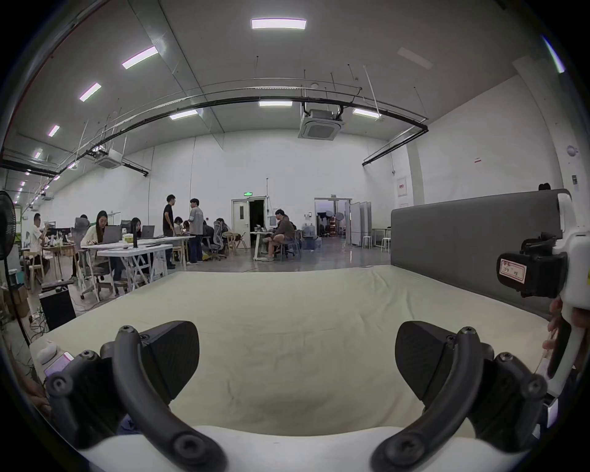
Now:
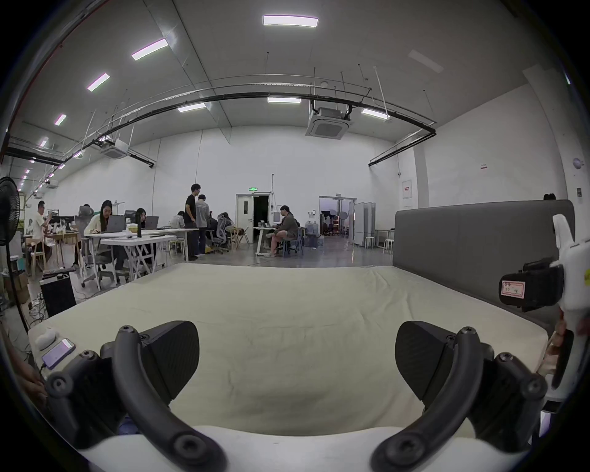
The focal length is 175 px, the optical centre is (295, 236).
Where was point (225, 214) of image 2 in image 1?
[221, 220]
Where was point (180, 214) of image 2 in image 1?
[176, 222]
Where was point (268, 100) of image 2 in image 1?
[259, 104]
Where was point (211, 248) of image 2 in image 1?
[208, 255]
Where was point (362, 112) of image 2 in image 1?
[354, 111]
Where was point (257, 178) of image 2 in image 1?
[251, 183]
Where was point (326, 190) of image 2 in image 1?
[321, 192]
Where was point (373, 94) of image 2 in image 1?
[363, 93]
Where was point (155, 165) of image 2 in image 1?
[150, 173]
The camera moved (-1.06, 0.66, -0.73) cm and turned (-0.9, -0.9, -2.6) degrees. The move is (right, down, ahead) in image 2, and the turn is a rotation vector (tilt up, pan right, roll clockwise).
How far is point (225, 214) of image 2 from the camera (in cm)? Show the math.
Match in image 1: (221, 220)
Lens distortion: small
Without the rotation = (221, 220) rotated by (0.9, 0.9, 2.6) degrees = (225, 214)
Parallax in x = 225 − 225 = 0 px, too small to triangulate
Estimated depth ≈ 520.4 cm
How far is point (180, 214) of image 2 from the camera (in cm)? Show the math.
Match in image 1: (176, 222)
Lens distortion: too large to triangulate
Estimated depth ≈ 428.3 cm
